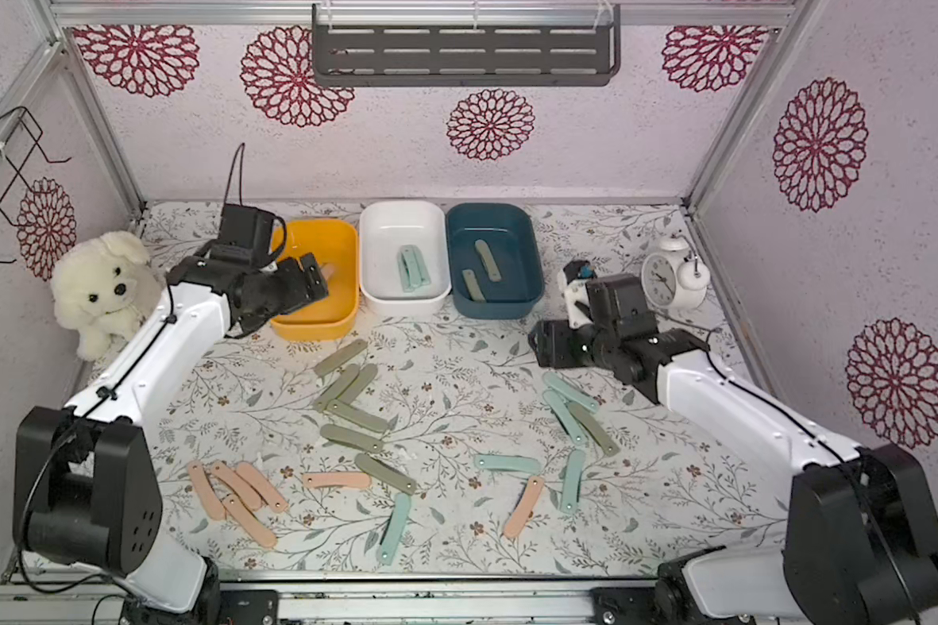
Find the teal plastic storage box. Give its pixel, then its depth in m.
(512, 234), 1.156 m
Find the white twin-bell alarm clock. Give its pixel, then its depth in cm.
(672, 278), 98.5 cm
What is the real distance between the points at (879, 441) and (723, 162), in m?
0.57
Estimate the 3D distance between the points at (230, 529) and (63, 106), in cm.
76.8
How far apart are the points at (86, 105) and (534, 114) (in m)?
0.82
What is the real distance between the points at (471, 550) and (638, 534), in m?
0.24
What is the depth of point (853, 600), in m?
0.42
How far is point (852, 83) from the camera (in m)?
0.87
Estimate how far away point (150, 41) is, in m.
1.00
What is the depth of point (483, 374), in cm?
98.5
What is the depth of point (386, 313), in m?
1.06
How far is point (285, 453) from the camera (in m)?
0.90
